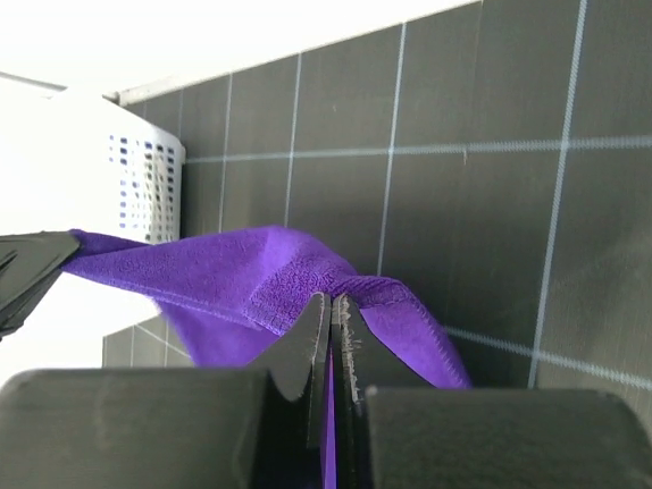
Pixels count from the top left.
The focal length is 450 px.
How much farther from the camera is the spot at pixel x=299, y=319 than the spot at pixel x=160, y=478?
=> 8.5 centimetres
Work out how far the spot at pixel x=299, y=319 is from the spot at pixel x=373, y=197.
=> 20.0 centimetres
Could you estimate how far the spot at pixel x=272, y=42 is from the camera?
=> 38.0 centimetres
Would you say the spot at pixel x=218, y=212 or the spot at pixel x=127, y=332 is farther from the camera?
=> the spot at pixel x=127, y=332
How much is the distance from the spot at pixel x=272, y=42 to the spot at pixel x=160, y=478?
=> 39.9 centimetres
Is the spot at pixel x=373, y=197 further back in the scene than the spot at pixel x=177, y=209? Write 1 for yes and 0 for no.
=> 0
